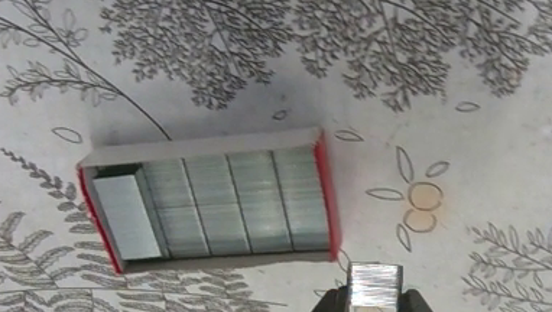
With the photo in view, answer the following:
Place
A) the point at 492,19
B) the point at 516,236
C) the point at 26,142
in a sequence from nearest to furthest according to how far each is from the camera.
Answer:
the point at 492,19
the point at 516,236
the point at 26,142

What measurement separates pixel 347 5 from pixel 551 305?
10.7 cm

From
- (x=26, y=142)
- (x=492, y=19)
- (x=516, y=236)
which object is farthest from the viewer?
(x=26, y=142)

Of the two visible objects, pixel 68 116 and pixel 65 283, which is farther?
pixel 65 283

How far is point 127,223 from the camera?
0.609ft

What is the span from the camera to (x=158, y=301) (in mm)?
211

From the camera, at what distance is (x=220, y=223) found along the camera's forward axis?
18.5 cm

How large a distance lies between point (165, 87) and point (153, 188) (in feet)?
0.094

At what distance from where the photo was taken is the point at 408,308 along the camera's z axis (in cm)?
12.2

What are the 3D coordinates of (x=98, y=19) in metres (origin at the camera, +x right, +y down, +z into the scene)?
(-0.045, -0.035, 0.177)

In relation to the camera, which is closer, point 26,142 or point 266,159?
point 266,159

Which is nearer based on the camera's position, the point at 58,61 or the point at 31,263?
the point at 58,61

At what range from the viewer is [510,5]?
150 millimetres

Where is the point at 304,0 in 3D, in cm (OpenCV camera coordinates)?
(0.8, -3.8, 16.2)

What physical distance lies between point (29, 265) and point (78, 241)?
0.072 feet

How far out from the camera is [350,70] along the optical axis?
16.6 cm

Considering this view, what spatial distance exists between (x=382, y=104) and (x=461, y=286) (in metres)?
0.062

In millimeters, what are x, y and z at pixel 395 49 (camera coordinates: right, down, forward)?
(31, -27, 161)

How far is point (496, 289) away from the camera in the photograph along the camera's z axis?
0.592ft

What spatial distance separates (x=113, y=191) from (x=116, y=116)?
0.85 inches

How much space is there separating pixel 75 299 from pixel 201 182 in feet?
0.236

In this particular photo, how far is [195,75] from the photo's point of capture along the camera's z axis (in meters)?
0.177

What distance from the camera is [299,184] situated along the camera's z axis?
17.5 cm
